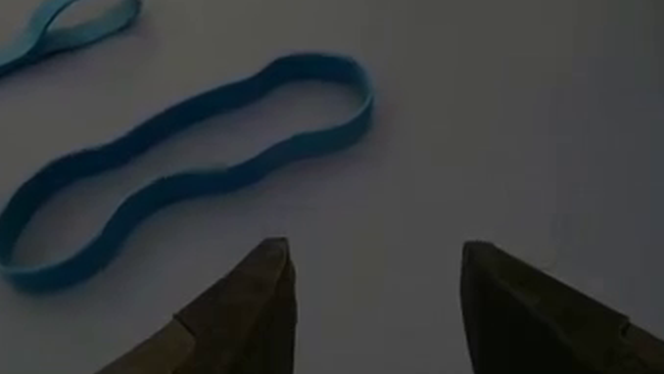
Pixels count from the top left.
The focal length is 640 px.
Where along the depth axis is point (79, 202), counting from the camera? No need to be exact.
It's roughly 24 cm from the lens.
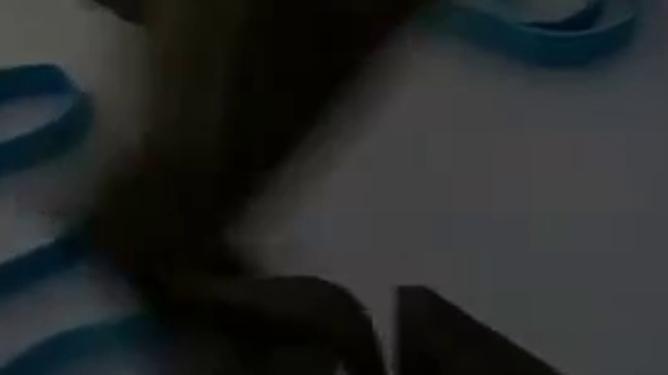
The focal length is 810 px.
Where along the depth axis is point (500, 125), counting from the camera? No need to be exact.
It's roughly 29 cm from the lens.
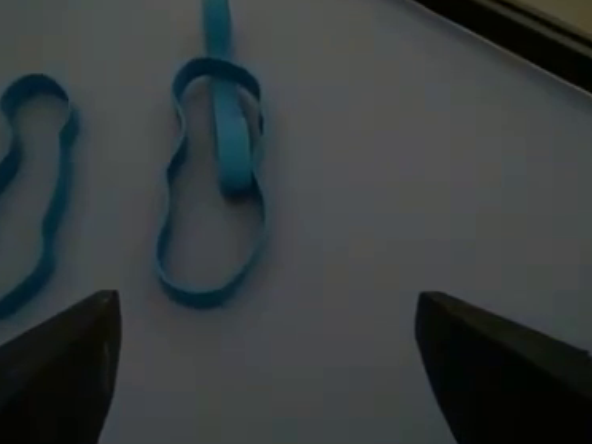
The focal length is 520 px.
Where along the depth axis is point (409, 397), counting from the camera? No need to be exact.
It's roughly 22 cm from the lens.
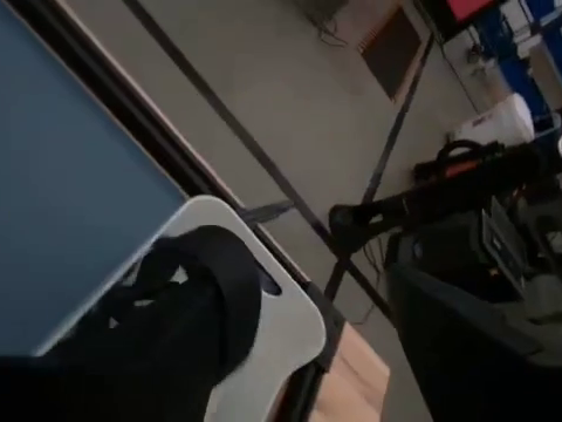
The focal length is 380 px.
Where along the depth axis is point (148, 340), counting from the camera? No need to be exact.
It's roughly 6 cm from the lens.
